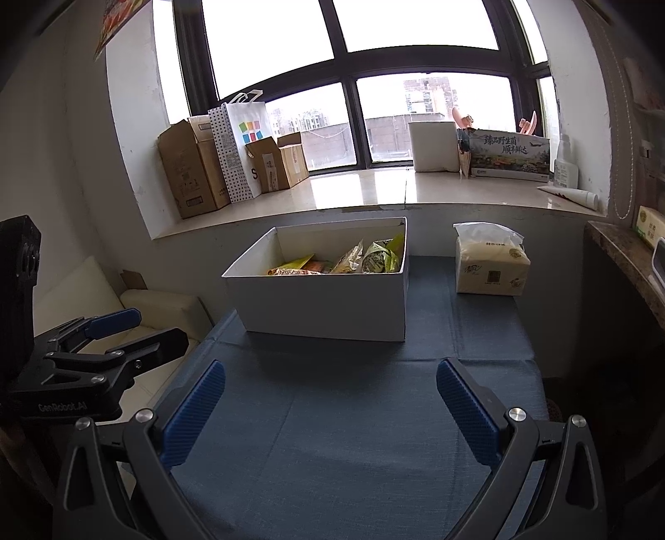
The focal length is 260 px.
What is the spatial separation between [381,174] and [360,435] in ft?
2.67

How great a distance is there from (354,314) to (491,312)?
0.24 metres

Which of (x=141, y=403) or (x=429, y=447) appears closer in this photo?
(x=429, y=447)

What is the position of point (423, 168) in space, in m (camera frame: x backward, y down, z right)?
(-0.762, -0.407, 0.326)

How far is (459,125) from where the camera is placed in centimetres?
69.7

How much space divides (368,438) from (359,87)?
1.14 meters

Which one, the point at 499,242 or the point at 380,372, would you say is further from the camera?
the point at 499,242

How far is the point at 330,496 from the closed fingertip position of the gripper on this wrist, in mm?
194

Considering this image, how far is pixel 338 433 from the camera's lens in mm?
265

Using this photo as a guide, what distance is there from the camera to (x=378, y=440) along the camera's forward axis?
0.816ft

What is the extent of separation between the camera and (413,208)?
1.645ft

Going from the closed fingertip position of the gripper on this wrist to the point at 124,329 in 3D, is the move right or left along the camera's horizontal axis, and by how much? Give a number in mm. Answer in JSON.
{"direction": "left", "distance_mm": 189}

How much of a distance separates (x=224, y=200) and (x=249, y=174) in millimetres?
143

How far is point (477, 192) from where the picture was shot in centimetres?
51.1

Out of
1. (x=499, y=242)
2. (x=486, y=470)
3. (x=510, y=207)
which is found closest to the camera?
(x=486, y=470)

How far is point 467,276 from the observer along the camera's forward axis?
1.303 feet

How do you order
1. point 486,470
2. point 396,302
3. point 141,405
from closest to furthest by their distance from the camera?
point 486,470
point 396,302
point 141,405

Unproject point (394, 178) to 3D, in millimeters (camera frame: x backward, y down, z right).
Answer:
(-728, -340, 208)

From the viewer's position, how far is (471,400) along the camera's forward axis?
0.08m

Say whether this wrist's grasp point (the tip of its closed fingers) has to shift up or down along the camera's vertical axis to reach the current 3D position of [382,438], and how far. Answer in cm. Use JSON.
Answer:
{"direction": "down", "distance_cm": 13.5}

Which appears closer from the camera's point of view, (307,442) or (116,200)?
(307,442)

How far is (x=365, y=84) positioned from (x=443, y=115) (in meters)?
0.34

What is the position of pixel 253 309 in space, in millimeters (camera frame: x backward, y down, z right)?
(-416, 37, -125)

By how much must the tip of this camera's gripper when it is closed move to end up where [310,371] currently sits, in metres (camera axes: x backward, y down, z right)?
(-0.226, 0.085, -0.026)

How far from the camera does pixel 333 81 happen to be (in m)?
0.80

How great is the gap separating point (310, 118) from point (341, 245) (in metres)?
0.79

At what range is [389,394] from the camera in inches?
11.74
